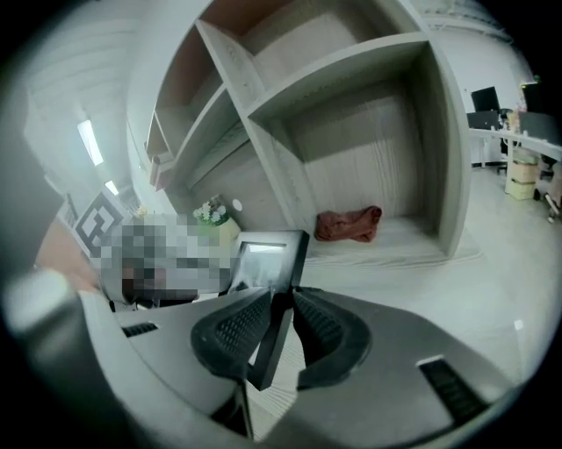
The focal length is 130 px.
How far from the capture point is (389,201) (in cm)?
23.7

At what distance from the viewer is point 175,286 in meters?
0.102

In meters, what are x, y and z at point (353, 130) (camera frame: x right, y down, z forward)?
(0.141, -0.175, 0.206)

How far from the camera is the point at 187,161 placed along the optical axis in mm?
370

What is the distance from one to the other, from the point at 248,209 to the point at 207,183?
0.236 metres

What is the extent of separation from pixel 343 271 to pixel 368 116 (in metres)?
0.284

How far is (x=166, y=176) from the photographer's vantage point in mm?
397

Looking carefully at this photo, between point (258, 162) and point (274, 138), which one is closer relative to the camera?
point (274, 138)

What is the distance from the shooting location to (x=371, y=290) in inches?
5.81

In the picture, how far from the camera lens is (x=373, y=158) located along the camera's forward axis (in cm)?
21.4

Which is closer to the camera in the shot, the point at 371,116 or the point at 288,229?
the point at 371,116

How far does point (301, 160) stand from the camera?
0.283 m

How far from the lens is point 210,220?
445 millimetres

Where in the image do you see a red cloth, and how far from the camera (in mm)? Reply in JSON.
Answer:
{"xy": [349, 224], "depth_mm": 256}

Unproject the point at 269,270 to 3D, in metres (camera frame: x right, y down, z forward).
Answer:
(-0.012, 0.051, 0.130)

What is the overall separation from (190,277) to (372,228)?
29.3cm

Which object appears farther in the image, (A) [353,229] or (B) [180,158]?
(B) [180,158]

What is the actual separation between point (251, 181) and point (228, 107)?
22.5 centimetres
